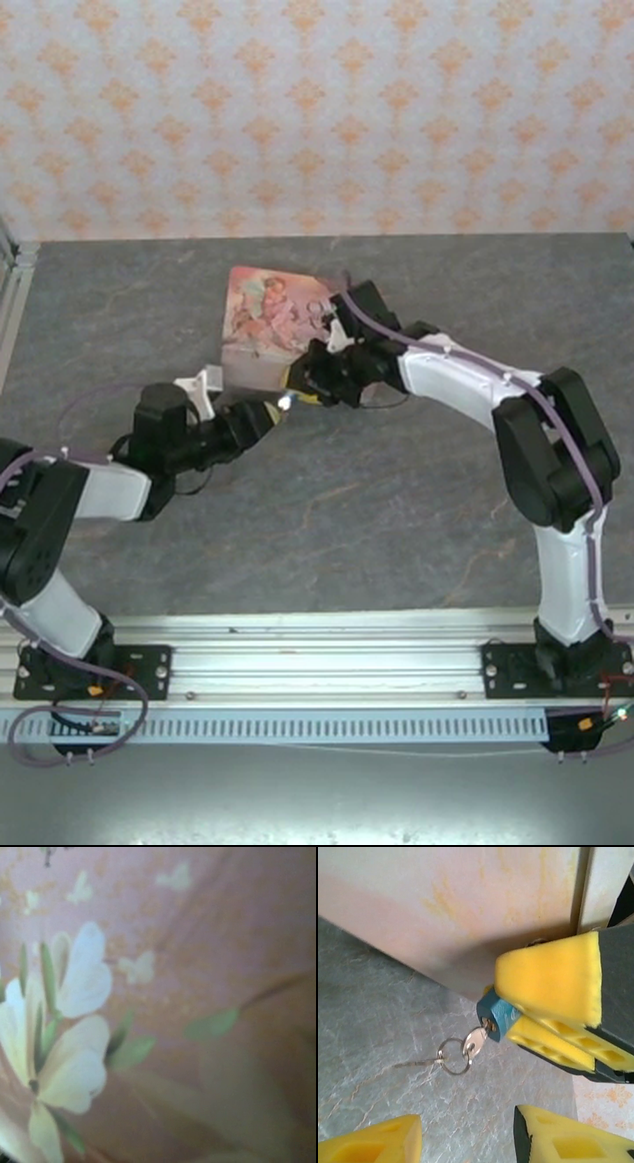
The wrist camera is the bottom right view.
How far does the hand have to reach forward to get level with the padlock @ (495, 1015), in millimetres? 24 mm
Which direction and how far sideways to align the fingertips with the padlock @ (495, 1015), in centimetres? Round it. 1 cm right
